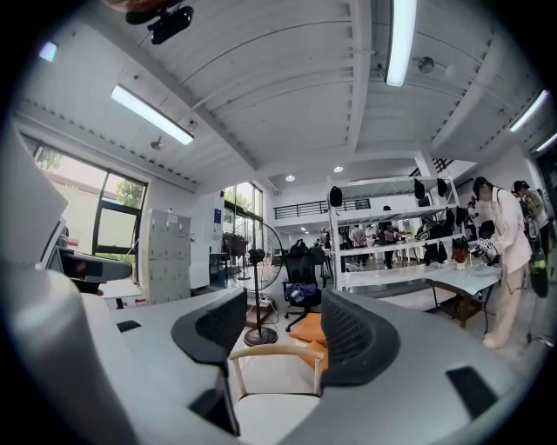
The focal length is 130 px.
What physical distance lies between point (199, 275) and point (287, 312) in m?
2.263

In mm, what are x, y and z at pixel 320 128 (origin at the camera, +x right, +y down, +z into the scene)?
(633, -1612, 1885)

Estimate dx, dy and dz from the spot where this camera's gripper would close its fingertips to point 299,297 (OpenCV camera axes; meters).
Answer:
(0.233, 0.932, 1.521)

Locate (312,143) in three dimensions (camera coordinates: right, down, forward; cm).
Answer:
(55.3, -153.0, 225.6)

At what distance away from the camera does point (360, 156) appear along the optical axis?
2.156m

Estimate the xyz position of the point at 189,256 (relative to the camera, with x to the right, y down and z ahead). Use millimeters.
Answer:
(-2148, 751, 2620)

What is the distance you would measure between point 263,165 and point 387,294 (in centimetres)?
346.7

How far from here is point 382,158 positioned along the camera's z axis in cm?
211.0

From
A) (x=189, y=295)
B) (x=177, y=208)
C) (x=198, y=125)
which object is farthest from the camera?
(x=177, y=208)

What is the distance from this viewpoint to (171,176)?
2.543 metres

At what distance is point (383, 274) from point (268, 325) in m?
1.875

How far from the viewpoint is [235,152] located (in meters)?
2.099

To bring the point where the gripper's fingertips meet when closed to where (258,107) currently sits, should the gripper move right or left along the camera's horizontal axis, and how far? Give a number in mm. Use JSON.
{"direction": "left", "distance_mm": 339}

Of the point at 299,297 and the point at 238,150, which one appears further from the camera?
the point at 238,150

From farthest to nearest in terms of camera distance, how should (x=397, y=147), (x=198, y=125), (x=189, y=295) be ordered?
(x=189, y=295) → (x=397, y=147) → (x=198, y=125)

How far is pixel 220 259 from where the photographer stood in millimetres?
4038

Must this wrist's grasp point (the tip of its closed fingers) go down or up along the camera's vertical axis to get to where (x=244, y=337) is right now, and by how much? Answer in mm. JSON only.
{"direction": "down", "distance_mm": 1406}

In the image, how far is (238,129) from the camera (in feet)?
5.935

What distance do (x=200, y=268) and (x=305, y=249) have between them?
256.5cm

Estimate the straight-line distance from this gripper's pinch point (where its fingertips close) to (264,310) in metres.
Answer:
2.367

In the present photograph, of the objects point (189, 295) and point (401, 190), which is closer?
point (401, 190)

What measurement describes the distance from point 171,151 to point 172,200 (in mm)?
1256

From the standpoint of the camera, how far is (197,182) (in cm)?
323.3

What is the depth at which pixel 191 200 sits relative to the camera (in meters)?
3.258

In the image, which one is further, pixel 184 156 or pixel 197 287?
pixel 197 287

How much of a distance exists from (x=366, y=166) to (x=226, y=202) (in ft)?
22.562

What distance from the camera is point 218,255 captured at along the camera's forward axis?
146.75 inches
